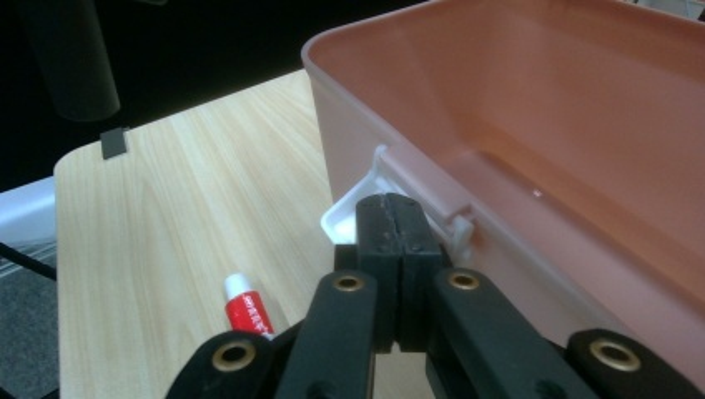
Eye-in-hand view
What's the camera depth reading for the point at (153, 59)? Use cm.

Roughly 81.2 cm.

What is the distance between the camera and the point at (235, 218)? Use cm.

Roughly 27.1 cm.

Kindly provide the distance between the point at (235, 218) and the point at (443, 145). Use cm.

Roughly 16.8 cm.

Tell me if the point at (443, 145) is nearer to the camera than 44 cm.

Yes.

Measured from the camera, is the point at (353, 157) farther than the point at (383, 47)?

No.

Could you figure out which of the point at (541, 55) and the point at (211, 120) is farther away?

The point at (211, 120).

